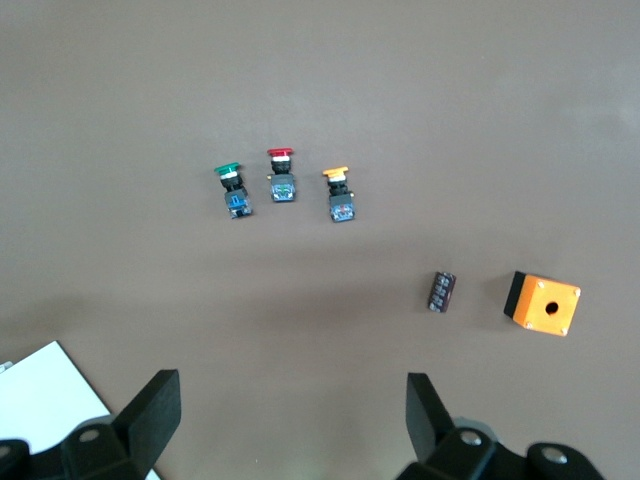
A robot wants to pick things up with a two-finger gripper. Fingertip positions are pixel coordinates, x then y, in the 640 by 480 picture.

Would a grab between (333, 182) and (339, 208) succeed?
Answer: No

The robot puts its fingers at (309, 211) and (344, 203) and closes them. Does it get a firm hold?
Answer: No

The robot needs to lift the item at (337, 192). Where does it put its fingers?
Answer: [[321, 197], [357, 191]]

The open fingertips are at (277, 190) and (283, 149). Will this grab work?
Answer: No

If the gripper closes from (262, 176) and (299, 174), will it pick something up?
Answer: Yes

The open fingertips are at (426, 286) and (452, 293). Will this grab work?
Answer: Yes

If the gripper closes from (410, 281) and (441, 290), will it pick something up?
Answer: No

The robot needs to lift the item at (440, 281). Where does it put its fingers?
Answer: [[423, 286], [455, 293]]

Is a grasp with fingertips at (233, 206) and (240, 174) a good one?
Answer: No

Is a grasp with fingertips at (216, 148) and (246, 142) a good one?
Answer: No

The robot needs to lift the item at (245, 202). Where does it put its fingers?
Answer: [[221, 194], [252, 186]]

